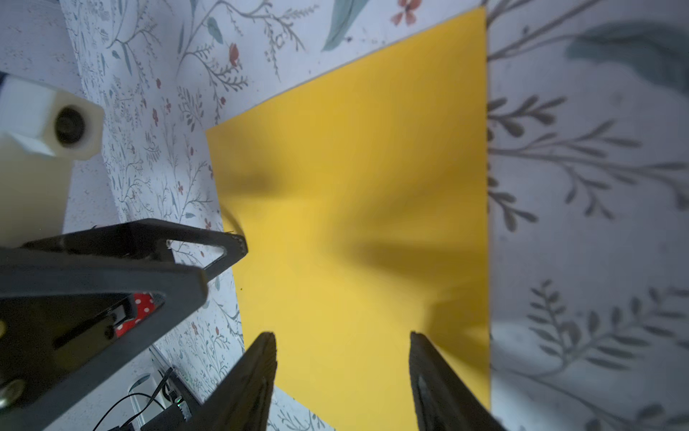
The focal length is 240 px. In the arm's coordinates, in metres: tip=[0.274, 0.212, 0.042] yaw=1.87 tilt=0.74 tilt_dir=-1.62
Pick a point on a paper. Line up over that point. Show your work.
Paper: pixel (350, 166)
Going straight down, the gripper lands at: (379, 310)
Error right in the picture ≈ -0.016 m
Error up in the picture ≈ 0.064 m
Picture right, in the arm's axes = (cos(yaw), sin(yaw)) = (cos(1.87), sin(1.87)) = (-0.295, 0.956)
Picture up, in the arm's axes = (-sin(yaw), cos(yaw)) = (-0.956, -0.295)
Move = error right × picture right + error up × picture up = -0.016 × (-0.295, 0.956) + 0.064 × (-0.956, -0.295) = (-0.056, -0.034) m
Target = tip + move = (0.274, 0.212) + (-0.056, -0.034) = (0.218, 0.178) m
Distance to move = √((-0.056)² + (-0.034)²) = 0.066 m
Lined up before the move (within 0.02 m)? 0.066 ≥ 0.02, so no
